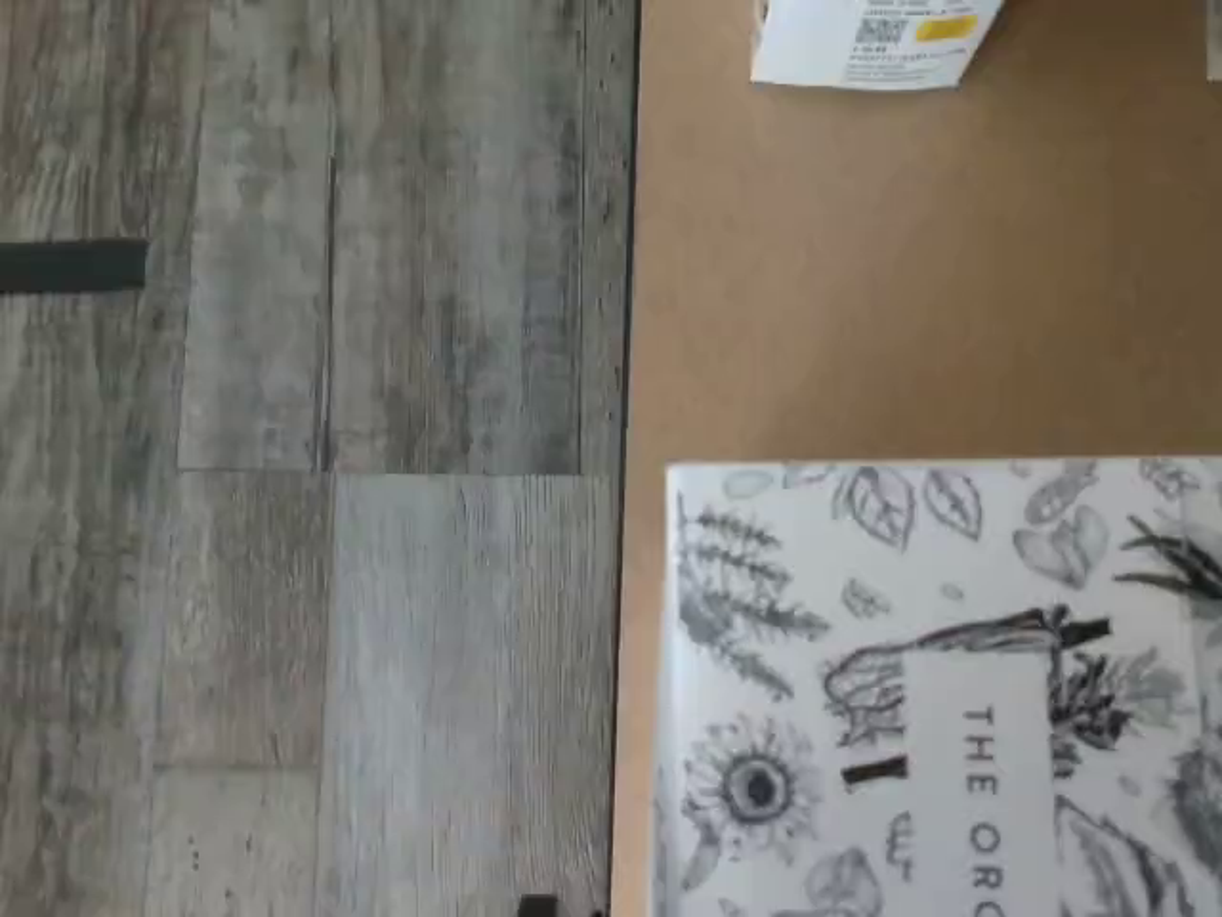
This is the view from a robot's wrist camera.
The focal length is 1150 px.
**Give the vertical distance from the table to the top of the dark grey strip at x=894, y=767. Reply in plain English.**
Measured up from the table, the highest point of the dark grey strip at x=894, y=767 is at 18.7 cm.

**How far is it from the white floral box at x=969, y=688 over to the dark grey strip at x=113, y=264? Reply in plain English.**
The vector from the white floral box at x=969, y=688 to the dark grey strip at x=113, y=264 has a length of 36.4 cm.

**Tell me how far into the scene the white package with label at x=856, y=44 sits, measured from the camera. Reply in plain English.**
From where the picture was taken, the white package with label at x=856, y=44 is about 29.9 cm away.

